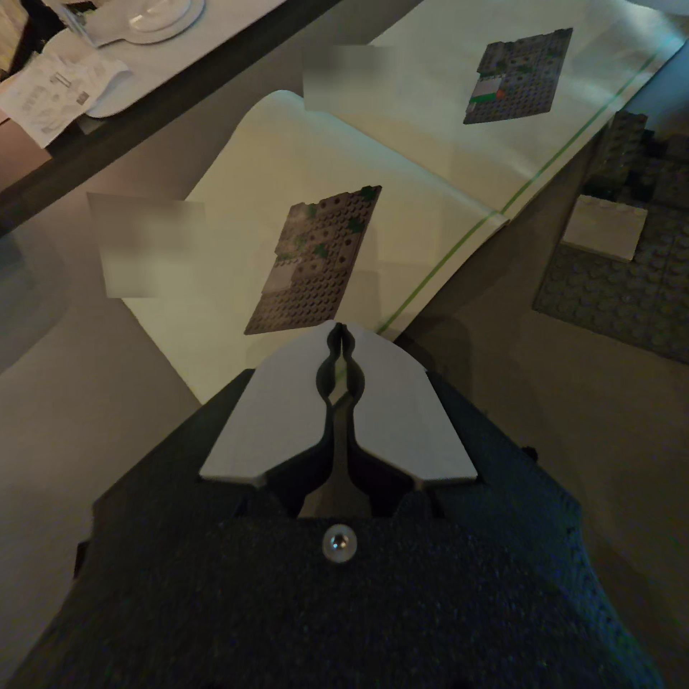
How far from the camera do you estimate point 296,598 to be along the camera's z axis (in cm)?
4.3

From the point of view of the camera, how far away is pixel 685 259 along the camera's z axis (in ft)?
0.471

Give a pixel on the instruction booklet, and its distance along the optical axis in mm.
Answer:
[298,156], 179 mm

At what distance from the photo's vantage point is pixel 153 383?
0.168 meters

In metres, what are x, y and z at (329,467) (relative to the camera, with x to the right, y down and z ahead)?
(-0.004, 0.032, 0.075)

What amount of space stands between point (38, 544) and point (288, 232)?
0.212m

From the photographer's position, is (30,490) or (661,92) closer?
(30,490)

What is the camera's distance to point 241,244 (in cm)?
18.3

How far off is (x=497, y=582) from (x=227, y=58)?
0.373 m

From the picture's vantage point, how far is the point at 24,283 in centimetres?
20.4

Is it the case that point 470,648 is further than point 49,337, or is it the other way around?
point 49,337

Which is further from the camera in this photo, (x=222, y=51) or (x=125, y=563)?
(x=222, y=51)

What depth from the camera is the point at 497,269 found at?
0.160 metres

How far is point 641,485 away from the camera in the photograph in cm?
12.2

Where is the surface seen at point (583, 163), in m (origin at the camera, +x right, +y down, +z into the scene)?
(0.141, -0.107, 0.171)

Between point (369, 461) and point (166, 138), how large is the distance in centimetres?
29.1

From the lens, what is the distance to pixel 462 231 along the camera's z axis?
151 millimetres

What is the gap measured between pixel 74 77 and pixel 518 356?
0.415 meters
